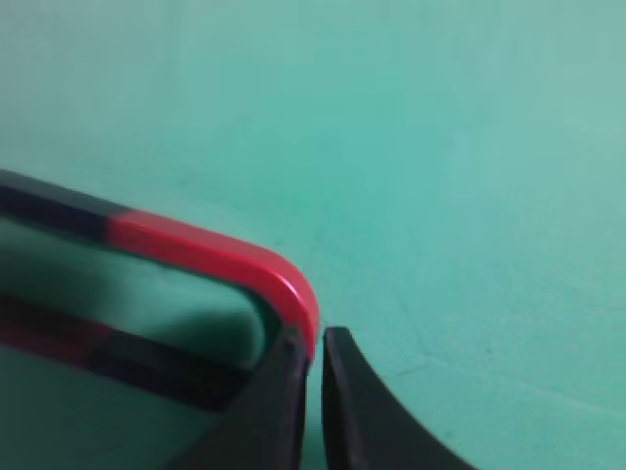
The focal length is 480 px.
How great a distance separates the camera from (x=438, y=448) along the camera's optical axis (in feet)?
0.22

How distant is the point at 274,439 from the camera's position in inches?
2.78

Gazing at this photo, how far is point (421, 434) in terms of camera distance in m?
0.07

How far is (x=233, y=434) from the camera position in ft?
0.23

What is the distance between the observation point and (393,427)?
74 mm

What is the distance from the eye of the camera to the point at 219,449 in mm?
67

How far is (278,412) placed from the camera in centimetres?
7.8

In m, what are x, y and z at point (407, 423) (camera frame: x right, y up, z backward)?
(0.014, -0.032, -0.075)

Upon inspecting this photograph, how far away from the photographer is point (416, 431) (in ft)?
0.24

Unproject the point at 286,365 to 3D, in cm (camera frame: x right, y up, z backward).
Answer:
(-0.6, -2.9, -9.3)

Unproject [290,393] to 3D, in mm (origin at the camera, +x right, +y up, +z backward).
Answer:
(-4, -31, -85)

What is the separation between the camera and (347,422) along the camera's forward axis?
7.5cm
